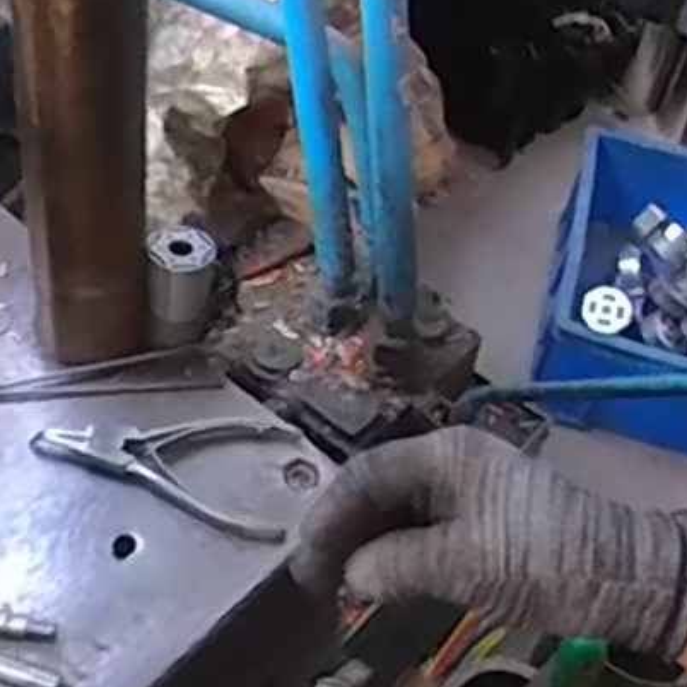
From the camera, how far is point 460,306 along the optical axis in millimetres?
1413

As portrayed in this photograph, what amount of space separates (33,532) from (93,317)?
12.7cm

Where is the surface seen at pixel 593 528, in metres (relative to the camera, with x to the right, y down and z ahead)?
(0.101, 0.074, 0.451)

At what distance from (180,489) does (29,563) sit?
0.271ft

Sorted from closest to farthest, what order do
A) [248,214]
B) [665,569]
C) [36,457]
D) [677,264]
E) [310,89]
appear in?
1. [665,569]
2. [36,457]
3. [310,89]
4. [248,214]
5. [677,264]

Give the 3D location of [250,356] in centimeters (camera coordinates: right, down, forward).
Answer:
(-6.6, 0.9, 75.2)

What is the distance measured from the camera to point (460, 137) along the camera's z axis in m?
1.608

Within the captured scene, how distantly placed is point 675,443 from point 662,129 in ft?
2.291

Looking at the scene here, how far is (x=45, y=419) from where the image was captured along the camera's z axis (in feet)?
1.923

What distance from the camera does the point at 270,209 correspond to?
87.5cm

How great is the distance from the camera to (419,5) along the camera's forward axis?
1.470 meters

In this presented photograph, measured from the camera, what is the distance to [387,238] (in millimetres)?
696

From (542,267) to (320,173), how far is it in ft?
2.492

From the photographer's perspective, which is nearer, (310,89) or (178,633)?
(178,633)

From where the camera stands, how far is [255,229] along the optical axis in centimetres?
87.0

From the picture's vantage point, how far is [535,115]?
5.300 ft

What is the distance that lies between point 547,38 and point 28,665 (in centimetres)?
134.5

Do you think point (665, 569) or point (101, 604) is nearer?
point (665, 569)

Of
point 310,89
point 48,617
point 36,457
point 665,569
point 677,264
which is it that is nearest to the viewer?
point 665,569

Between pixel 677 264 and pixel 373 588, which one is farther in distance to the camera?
pixel 677 264

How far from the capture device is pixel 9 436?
1.895ft

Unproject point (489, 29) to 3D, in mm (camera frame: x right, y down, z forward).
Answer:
(206, -444, 1505)

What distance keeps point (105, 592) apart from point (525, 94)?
4.061 feet
